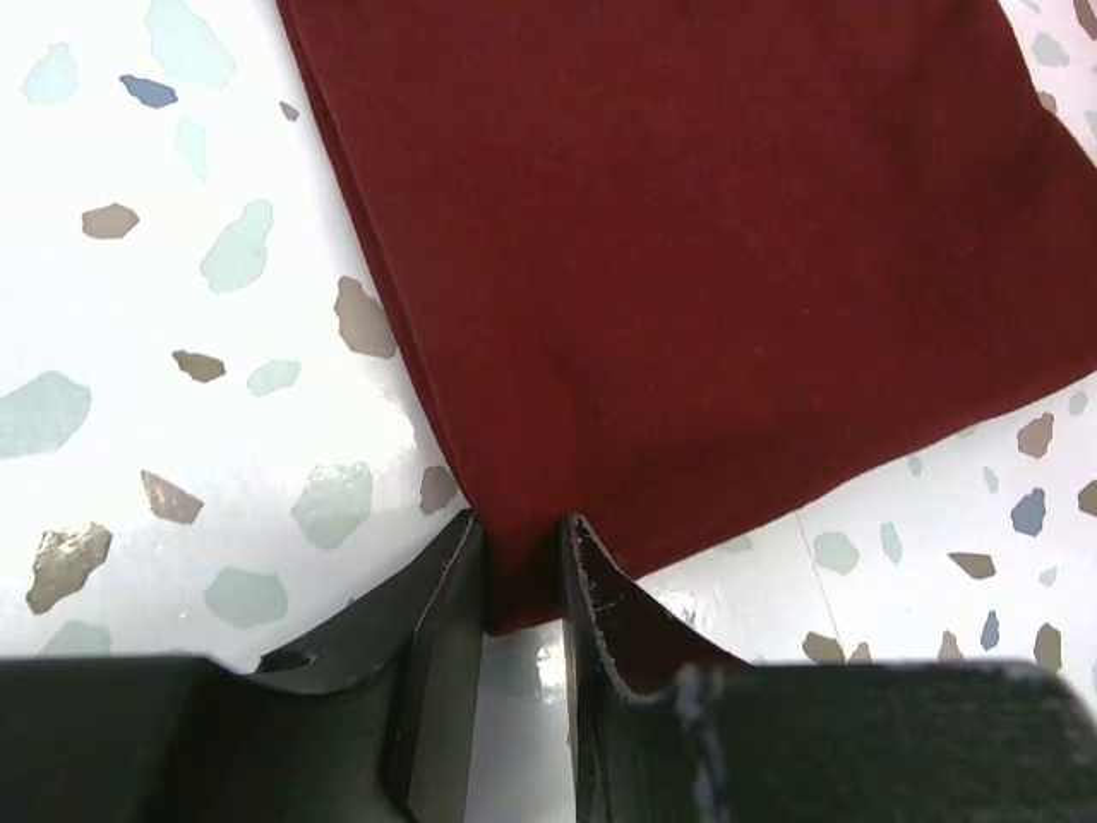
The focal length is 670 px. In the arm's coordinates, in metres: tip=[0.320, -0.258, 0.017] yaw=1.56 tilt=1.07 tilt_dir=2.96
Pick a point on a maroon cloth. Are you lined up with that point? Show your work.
Maroon cloth: pixel (686, 259)
Spot straight below the gripper: (522, 527)
Gap right in the picture ≈ 0.042 m
Gap up in the picture ≈ 0.068 m
Picture right, in the arm's axes = (cos(yaw), sin(yaw)) = (cos(1.56), sin(1.56)) = (0.011, 1.000)
Picture up, in the arm's axes = (-sin(yaw), cos(yaw)) = (-1.000, 0.011)
Move = gap right × picture right + gap up × picture up = 0.042 × (0.011, 1.000) + 0.068 × (-1.000, 0.011) = (-0.068, 0.043) m
Target = tip + move = (0.320, -0.258) + (-0.068, 0.043) = (0.252, -0.215) m
Distance to move = √((-0.068)² + 0.043²) = 0.080 m
Lined up (within 0.02 m)? 0.080 ≥ 0.02, so no
